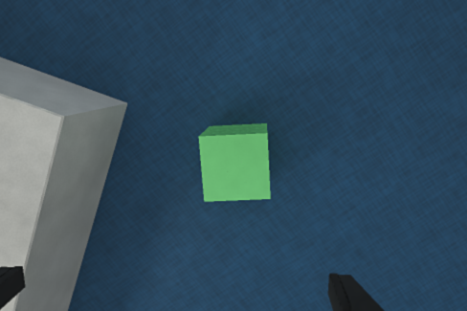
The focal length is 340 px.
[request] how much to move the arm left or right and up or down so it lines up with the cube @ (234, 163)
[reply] 9 mm to the right and 6 mm up
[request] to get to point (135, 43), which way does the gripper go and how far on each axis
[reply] 58 mm to the left, 75 mm up and 141 mm forward
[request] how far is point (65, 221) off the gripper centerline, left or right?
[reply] 89 mm to the left
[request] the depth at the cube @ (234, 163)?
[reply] roughly 191 mm
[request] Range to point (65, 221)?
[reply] roughly 195 mm
